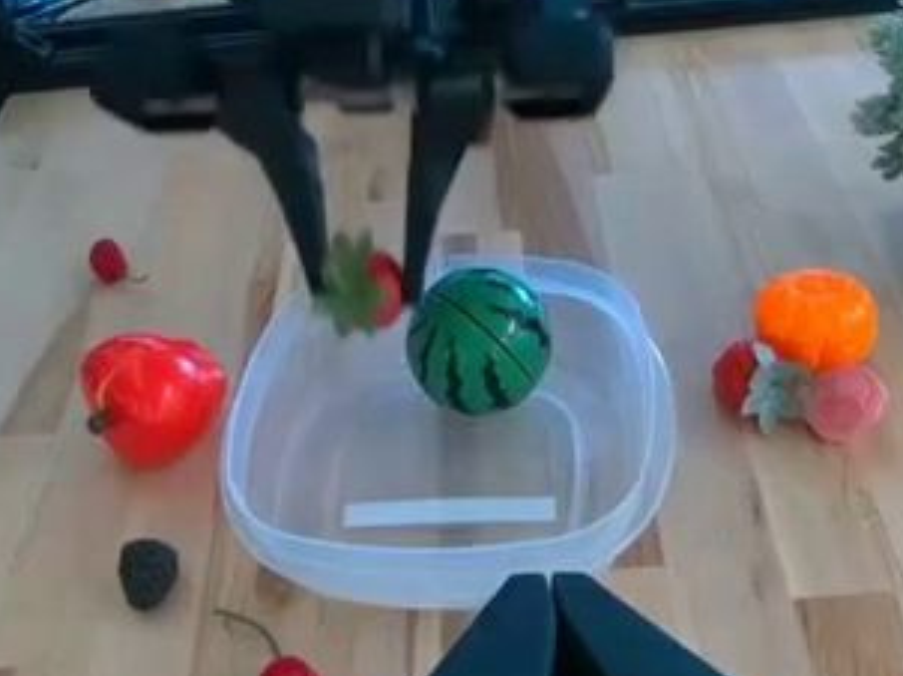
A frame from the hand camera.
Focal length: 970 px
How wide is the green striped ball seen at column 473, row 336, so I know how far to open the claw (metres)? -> 0.057
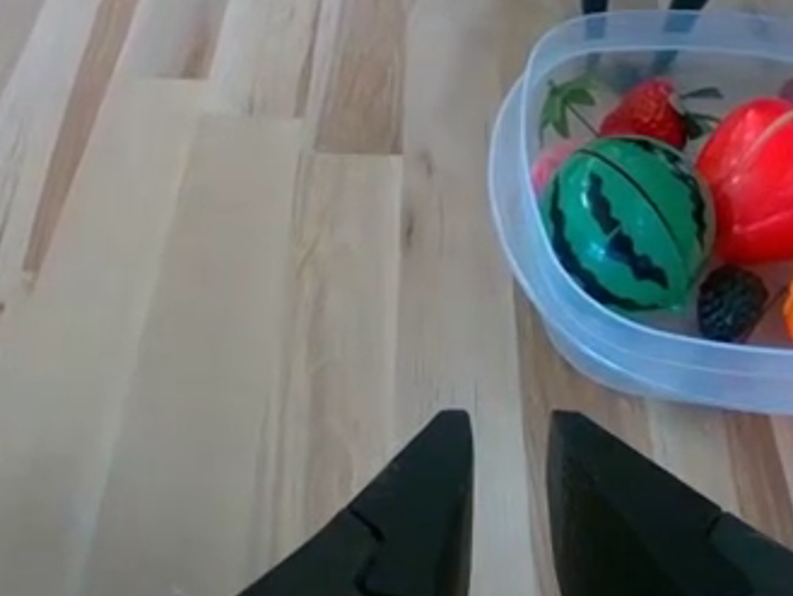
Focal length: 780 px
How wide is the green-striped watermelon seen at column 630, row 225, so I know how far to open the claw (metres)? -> 0.048
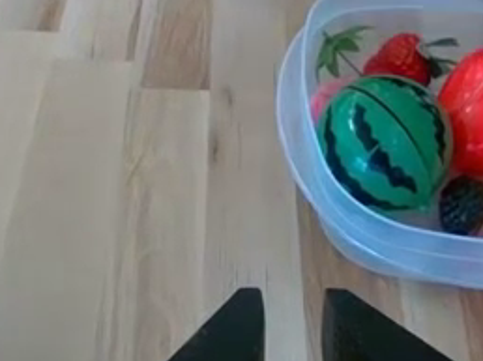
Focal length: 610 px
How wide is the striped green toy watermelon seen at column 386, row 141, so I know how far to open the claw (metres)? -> 0.051
